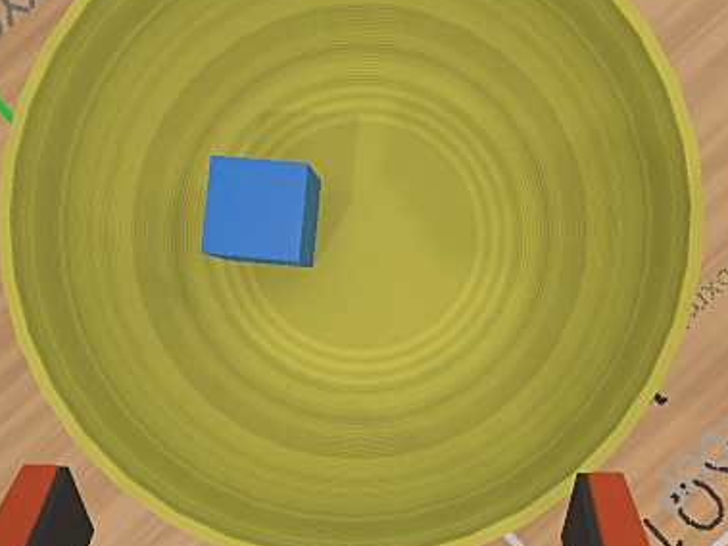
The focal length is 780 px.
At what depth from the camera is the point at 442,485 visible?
0.198 m

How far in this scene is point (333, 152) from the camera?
9.21 inches

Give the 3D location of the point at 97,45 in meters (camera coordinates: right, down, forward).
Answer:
(-0.067, -0.057, 0.198)

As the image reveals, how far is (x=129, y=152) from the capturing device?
0.218m

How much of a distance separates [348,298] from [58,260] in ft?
0.261

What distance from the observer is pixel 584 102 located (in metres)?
0.204

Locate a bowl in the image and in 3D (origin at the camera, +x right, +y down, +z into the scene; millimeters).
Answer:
(433,237), at (21, -10, 230)

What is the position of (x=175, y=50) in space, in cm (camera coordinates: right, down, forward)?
(-5.1, -6.0, 21.4)

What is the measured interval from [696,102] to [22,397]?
0.223 m

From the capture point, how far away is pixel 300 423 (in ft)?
0.719

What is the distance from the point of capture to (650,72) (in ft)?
0.589

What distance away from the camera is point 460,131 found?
230 millimetres

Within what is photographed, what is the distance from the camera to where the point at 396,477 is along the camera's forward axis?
204 millimetres

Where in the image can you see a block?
(262,212)
